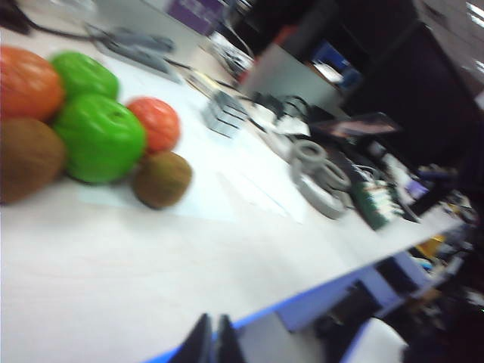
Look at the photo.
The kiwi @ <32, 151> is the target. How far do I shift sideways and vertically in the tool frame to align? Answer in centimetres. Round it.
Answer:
left by 15 centimetres / down by 2 centimetres
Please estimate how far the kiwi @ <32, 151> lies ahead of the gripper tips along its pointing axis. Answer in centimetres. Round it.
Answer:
16 centimetres
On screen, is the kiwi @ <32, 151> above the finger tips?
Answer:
yes
